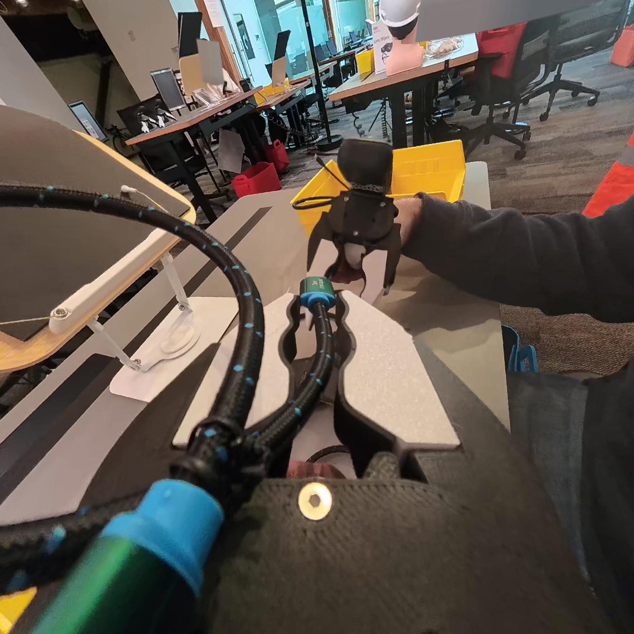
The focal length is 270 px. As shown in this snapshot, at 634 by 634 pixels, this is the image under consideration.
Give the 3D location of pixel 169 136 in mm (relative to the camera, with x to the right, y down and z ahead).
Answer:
(-1165, -1427, 2107)

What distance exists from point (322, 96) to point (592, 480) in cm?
429.5

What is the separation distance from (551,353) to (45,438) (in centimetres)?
140.5

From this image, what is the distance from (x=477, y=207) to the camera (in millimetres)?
331

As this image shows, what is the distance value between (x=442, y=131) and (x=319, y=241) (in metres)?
2.833

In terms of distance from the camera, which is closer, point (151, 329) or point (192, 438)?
point (192, 438)

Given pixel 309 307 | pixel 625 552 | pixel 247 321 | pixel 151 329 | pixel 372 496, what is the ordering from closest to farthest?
1. pixel 372 496
2. pixel 247 321
3. pixel 309 307
4. pixel 625 552
5. pixel 151 329

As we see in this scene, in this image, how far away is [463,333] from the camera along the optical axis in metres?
0.342

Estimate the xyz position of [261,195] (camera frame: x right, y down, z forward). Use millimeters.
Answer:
(-192, -417, 912)

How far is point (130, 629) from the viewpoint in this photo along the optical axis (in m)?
0.036

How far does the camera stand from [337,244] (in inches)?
12.06

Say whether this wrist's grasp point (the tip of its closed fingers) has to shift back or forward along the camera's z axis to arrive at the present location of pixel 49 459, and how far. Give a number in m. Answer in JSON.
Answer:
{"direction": "forward", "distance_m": 0.238}

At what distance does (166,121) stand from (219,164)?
124.8cm

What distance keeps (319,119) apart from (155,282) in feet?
16.501

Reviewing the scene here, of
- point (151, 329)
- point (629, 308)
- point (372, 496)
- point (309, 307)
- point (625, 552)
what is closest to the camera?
point (372, 496)

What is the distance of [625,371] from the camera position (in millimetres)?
277

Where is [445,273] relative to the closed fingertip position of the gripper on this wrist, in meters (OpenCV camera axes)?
(0.176, -0.049, 0.221)

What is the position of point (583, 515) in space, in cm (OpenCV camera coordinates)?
(21.3, 15.9, 21.3)

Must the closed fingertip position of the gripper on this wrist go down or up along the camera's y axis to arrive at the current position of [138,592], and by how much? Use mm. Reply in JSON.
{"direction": "down", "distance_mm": 51}

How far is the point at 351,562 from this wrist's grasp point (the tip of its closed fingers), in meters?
0.112

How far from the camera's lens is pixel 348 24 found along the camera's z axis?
4998 millimetres

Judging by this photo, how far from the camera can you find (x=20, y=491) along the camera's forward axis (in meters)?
0.355

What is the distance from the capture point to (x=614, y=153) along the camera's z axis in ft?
5.809

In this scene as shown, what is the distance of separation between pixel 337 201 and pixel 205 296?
38.6 cm

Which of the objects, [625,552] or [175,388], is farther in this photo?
[625,552]

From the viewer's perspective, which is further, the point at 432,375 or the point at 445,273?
the point at 445,273

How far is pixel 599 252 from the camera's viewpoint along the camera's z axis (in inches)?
11.41
